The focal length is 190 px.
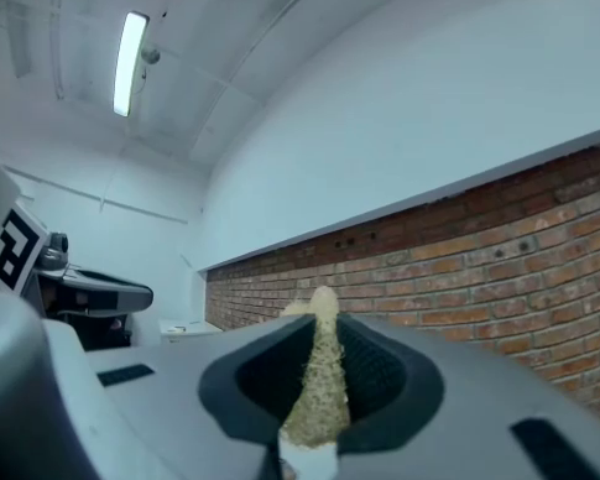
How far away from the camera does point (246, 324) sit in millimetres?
1447

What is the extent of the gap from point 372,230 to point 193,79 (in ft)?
7.459

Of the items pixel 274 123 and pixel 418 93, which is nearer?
pixel 418 93

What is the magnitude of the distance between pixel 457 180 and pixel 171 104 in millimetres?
2783

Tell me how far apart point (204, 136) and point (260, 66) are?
1.279 m

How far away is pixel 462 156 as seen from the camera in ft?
1.311

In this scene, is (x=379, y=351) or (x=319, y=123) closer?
(x=379, y=351)

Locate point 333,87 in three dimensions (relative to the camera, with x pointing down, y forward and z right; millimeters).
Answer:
(-938, 920, 178)

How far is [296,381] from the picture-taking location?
9.4cm

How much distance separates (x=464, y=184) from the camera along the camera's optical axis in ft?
1.393

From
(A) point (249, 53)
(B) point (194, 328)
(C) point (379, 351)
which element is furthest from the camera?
(B) point (194, 328)

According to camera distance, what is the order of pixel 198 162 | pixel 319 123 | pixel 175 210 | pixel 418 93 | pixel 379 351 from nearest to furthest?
pixel 379 351
pixel 418 93
pixel 319 123
pixel 175 210
pixel 198 162

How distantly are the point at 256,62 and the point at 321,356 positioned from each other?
2120 mm

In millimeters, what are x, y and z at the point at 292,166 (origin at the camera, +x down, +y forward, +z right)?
(-437, 1068, -52)

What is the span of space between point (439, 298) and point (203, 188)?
3.214 meters

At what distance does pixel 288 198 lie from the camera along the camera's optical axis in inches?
40.70

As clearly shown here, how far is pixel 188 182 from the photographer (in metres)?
2.685

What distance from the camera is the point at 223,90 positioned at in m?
1.601

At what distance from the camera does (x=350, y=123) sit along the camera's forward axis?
0.767 metres

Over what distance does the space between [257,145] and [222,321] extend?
1.758 m

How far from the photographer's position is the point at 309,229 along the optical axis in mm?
857

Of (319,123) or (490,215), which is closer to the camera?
(490,215)

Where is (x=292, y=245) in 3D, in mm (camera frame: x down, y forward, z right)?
(35, 1167, -47)
